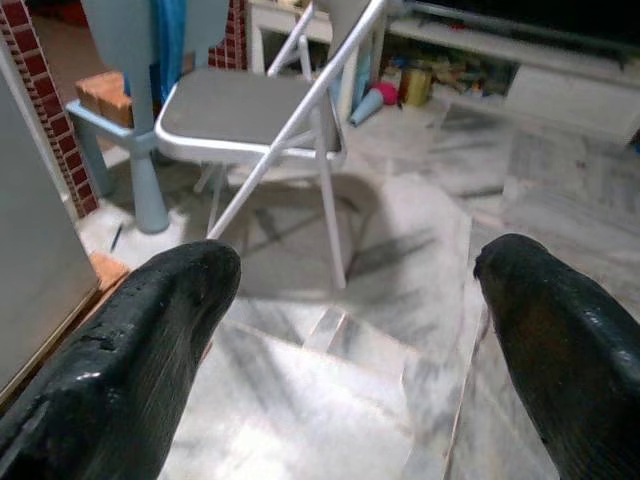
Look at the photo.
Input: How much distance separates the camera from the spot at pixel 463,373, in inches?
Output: 35.3
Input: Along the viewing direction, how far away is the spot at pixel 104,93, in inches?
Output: 37.9
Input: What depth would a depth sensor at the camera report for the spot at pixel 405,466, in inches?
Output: 29.8
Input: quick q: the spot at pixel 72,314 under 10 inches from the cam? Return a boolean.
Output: False
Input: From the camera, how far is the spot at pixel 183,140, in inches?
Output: 28.8
